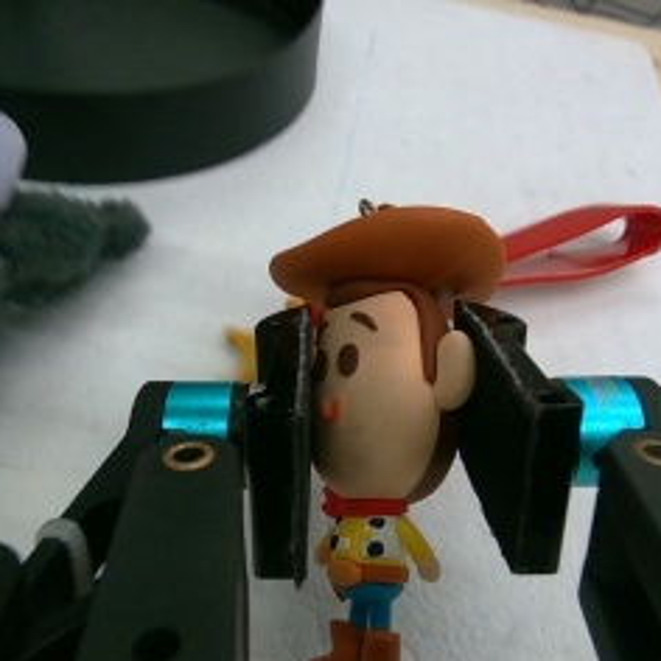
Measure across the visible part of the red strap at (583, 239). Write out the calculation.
True size: about 2.1 cm
Edges: (579, 209), (590, 278)
Size in pixels = sqrt((590 - 579)^2 + (278 - 209)^2) = 70 px
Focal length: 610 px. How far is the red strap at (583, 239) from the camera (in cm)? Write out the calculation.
Depth = focal length * true size / size in pixels = 610 * 2.1 / 70 = 18.3 cm
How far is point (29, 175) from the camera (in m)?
0.173
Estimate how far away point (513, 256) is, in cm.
16.9
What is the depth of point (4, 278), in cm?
11.7
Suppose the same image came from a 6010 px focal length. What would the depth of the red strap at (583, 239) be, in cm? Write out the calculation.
Depth = focal length * true size / size in pixels = 6010 * 2.1 / 70 = 180.3 cm
